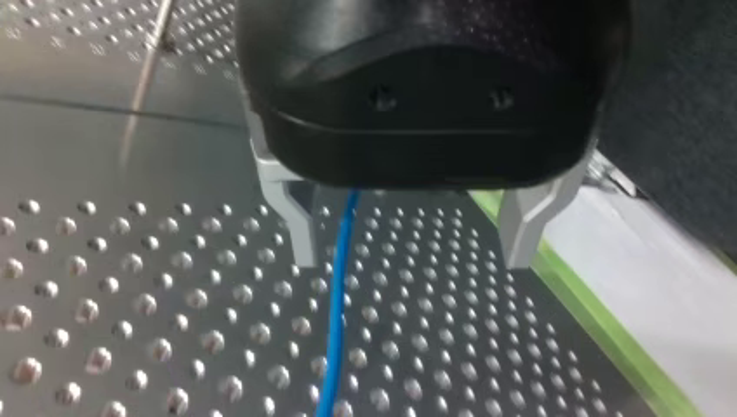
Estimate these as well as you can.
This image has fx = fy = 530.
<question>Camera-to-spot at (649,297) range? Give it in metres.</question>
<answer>0.442 m</answer>
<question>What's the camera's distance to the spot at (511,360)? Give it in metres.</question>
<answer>0.283 m</answer>
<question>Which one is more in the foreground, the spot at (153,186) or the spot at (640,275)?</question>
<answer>The spot at (153,186)</answer>
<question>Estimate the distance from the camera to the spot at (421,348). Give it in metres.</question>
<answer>0.255 m</answer>
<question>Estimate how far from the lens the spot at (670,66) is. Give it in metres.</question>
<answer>0.593 m</answer>
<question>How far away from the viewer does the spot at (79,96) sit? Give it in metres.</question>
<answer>0.262 m</answer>
